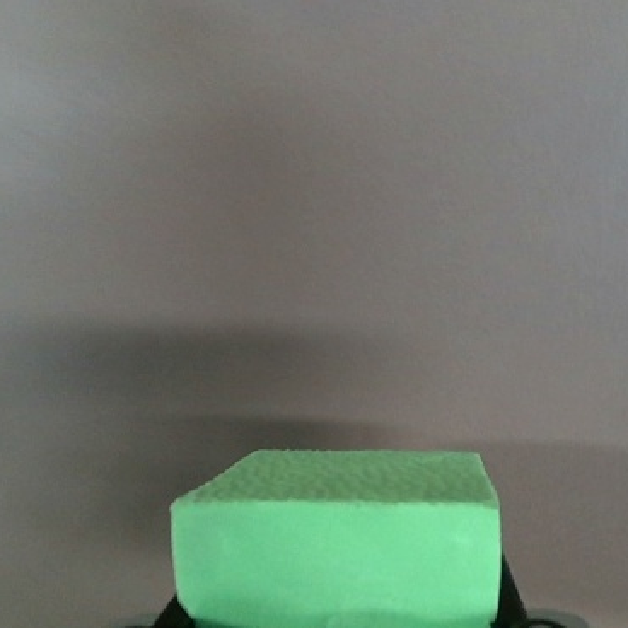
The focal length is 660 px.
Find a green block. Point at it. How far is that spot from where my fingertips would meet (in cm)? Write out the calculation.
Where the fingertips would meet: pixel (354, 569), depth ≈ 16.4 cm
Green block: pixel (338, 572), depth ≈ 11.7 cm
Forward = object depth − fingertip depth = 11.7 − 16.4 = -4.7 cm
Right of the fingertips ≈ 0.0 cm
Down from the fingertips ≈ -1.7 cm
Total distance = √(forward² + right² + down²) = √((-4.7)² + 0.0² + (-1.7)²) = 5.0 cm
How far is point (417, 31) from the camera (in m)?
0.261
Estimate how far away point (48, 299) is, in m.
0.299
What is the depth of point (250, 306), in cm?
28.4
